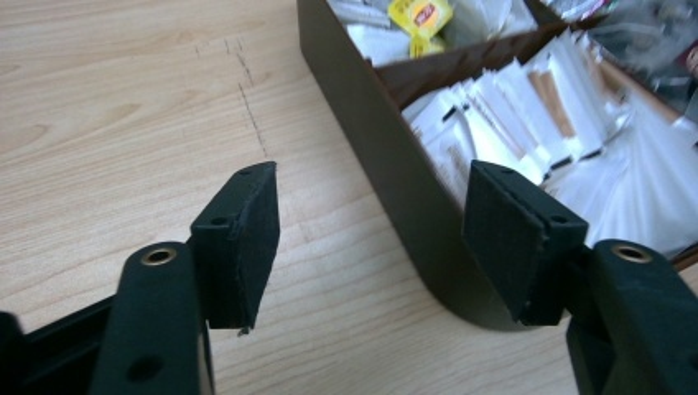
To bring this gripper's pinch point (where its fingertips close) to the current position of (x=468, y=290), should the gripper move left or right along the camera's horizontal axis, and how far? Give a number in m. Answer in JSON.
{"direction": "right", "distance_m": 0.035}

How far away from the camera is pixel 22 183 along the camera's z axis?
0.18 m

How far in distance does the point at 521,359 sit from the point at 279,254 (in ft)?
0.38

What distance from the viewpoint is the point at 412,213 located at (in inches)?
5.96

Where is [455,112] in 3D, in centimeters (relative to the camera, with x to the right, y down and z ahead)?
(5.2, -4.1, 17.2)

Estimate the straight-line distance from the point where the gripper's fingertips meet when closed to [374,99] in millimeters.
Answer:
62

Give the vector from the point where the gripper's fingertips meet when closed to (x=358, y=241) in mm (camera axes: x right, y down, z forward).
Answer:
(-5, 15, 64)

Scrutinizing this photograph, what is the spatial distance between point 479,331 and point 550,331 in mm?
32

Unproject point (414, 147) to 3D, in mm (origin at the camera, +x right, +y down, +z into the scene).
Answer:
(24, -18, 131)

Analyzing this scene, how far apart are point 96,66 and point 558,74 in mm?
276

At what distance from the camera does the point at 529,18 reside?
0.657 ft

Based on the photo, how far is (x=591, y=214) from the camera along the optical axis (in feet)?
0.44

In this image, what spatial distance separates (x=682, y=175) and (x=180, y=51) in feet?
0.93

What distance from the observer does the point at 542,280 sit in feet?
0.25

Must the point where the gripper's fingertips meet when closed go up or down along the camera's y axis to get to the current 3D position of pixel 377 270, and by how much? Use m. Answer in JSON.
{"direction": "down", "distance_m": 0.028}

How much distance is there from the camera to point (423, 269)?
161 mm

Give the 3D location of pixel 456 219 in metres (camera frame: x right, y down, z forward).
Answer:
(0.033, 0.007, 0.107)

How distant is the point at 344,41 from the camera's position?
0.16 m

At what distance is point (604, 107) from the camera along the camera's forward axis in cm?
15.7

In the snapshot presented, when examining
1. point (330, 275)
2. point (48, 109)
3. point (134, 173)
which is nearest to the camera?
point (330, 275)

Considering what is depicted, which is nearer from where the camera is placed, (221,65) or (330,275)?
(330,275)

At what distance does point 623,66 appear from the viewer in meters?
0.17

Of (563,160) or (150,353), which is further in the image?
(563,160)

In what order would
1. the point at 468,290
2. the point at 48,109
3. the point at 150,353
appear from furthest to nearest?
the point at 48,109, the point at 468,290, the point at 150,353

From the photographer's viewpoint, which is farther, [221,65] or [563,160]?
[221,65]

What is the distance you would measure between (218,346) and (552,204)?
136mm

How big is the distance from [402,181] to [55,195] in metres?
0.17
